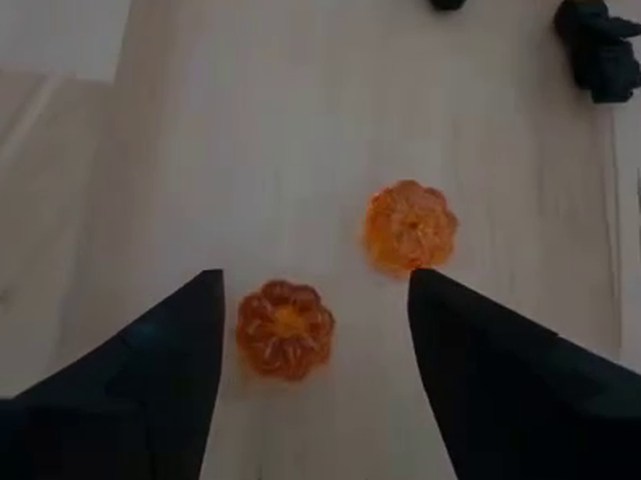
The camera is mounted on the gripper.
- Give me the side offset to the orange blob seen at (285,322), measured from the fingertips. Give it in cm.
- About 0.5 cm to the left, I think.
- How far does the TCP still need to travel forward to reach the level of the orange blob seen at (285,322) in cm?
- The orange blob seen at (285,322) is 1.1 cm ahead.
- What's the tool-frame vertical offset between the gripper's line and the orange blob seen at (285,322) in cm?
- Roughly 1.5 cm down.
